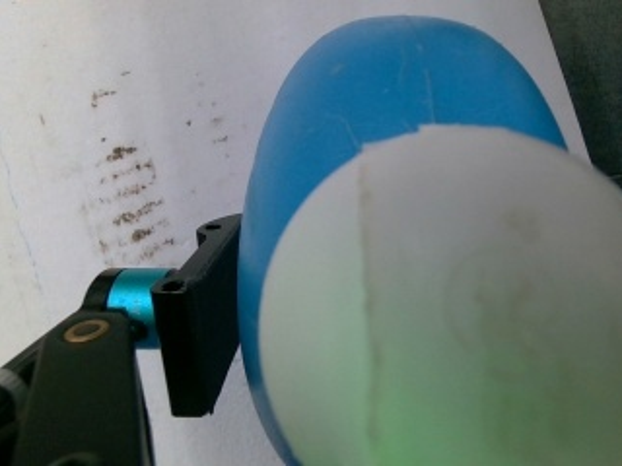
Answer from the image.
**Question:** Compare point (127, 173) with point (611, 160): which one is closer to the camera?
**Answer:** Comparing point (127, 173) and point (611, 160), the smaller distance from the camera belongs to point (127, 173).

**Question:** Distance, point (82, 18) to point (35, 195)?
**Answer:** The distance from point (82, 18) to point (35, 195) is 3.9 inches.

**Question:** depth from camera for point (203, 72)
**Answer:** The camera sees point (203, 72) at a depth of 9.1 inches.

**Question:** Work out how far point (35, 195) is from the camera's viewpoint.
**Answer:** The depth at point (35, 195) is 9.4 inches.

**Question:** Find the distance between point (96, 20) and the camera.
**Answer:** The estimated depth of point (96, 20) from the camera is 9.4 inches.

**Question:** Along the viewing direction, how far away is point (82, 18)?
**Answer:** The depth at point (82, 18) is 9.4 inches.

